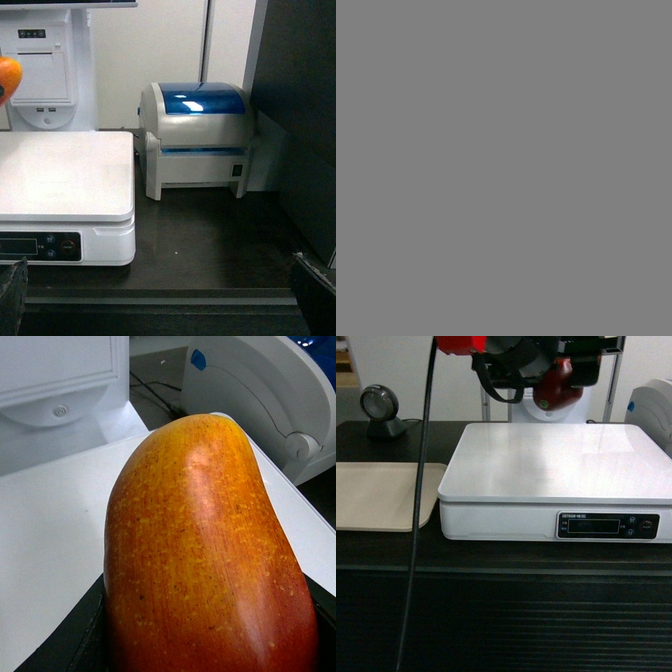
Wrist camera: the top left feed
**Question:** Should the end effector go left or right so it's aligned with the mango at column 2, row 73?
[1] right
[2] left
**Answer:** 2

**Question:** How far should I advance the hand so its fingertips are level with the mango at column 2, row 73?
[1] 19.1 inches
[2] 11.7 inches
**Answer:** 2

